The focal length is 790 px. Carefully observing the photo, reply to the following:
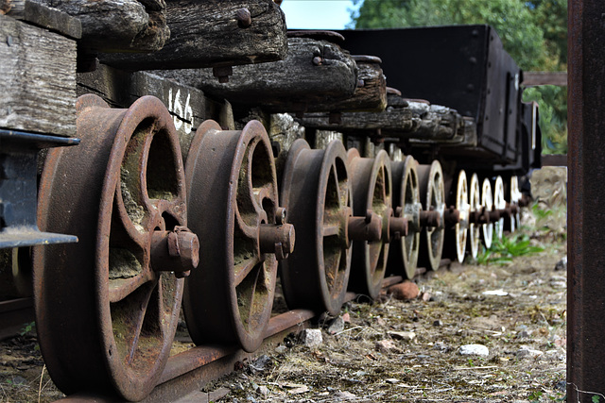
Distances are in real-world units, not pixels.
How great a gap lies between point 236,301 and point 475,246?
575 centimetres

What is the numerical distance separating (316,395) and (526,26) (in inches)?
932

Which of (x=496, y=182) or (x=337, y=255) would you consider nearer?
(x=337, y=255)

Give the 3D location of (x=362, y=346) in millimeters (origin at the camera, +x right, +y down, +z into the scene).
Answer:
(276, 669, 3650)

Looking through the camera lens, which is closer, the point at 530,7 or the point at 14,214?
the point at 14,214

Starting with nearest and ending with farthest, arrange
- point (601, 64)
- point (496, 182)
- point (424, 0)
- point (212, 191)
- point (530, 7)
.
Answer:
point (601, 64) → point (212, 191) → point (496, 182) → point (424, 0) → point (530, 7)

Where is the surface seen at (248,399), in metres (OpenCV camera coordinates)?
(-0.18, 0.65, 2.61)

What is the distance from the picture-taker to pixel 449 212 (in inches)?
263

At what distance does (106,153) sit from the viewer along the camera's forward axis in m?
2.02

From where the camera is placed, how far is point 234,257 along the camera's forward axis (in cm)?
311

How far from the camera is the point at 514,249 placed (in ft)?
28.7

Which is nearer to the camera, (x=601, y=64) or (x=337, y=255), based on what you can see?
(x=601, y=64)

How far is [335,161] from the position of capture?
163 inches

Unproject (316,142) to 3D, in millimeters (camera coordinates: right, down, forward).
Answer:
(85, -368, 4906)

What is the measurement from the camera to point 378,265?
5.17m

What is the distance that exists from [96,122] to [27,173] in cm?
59

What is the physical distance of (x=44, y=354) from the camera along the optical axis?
80.0 inches

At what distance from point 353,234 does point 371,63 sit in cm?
90

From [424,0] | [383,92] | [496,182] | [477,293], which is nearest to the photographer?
[383,92]

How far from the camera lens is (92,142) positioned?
2059 millimetres

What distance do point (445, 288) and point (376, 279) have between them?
1.11 meters

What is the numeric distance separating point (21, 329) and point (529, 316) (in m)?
2.80

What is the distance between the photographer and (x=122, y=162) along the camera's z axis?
7.46 ft
